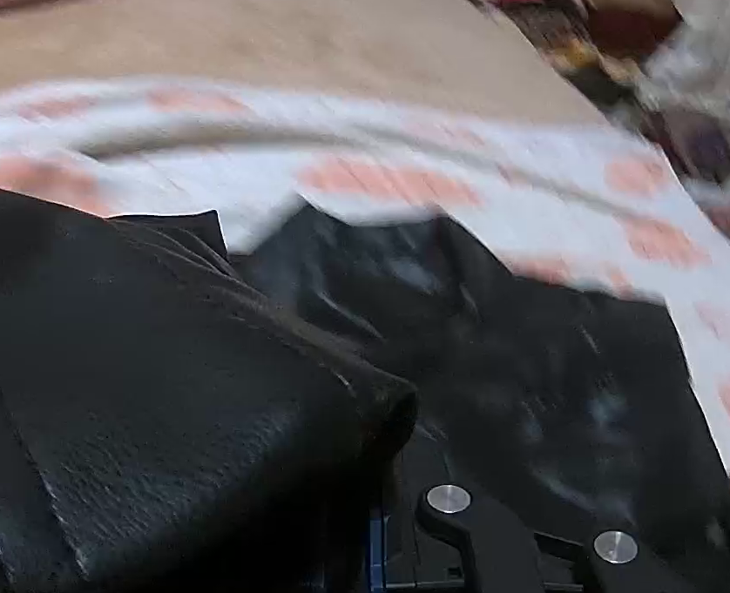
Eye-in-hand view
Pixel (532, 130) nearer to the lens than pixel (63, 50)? Nope.
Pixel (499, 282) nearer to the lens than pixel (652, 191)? Yep.
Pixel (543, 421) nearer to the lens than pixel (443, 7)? Yep.
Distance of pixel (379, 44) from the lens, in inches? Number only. 32.1
